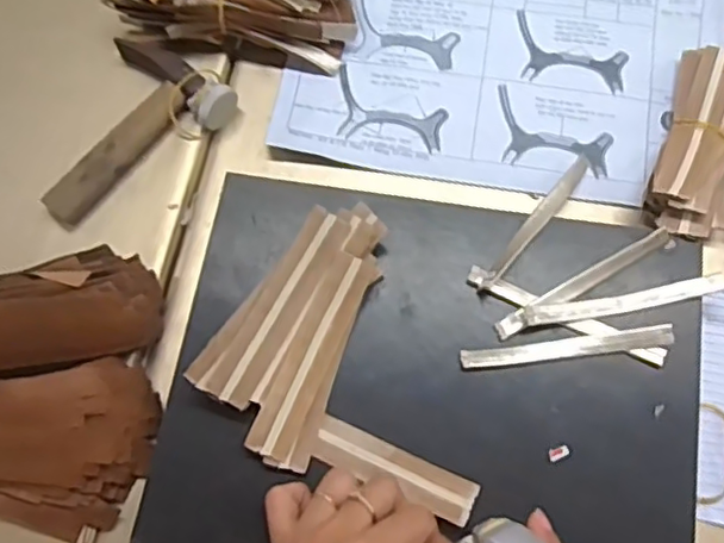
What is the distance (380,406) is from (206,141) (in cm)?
22.0

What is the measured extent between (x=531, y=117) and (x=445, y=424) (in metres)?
0.219

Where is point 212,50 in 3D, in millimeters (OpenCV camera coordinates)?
(-105, -156, 515)

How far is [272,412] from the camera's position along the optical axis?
40.6 cm

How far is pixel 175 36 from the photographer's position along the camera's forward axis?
1.614 ft

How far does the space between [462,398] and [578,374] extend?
0.225ft

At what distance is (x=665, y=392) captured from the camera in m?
0.409

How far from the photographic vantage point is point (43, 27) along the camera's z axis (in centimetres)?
54.9

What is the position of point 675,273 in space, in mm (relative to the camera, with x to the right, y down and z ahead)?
(189, 1, 432)

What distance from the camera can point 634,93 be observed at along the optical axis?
19.37 inches

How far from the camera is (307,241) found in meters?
0.420

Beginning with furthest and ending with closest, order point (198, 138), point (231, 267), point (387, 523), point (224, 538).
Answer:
1. point (198, 138)
2. point (231, 267)
3. point (224, 538)
4. point (387, 523)

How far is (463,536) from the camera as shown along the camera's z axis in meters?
0.387

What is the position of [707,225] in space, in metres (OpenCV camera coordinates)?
(0.212, -0.028, 0.437)

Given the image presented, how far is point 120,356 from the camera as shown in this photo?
17.15 inches

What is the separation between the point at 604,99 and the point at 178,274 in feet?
1.018

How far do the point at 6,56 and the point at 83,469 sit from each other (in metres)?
0.321

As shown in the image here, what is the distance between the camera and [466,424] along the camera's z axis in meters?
0.409

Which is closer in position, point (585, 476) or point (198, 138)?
point (585, 476)

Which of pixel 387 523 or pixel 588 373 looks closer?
pixel 387 523

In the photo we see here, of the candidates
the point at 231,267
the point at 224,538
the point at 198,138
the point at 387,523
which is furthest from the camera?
the point at 198,138

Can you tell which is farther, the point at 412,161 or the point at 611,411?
the point at 412,161

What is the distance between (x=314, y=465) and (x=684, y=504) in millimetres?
203
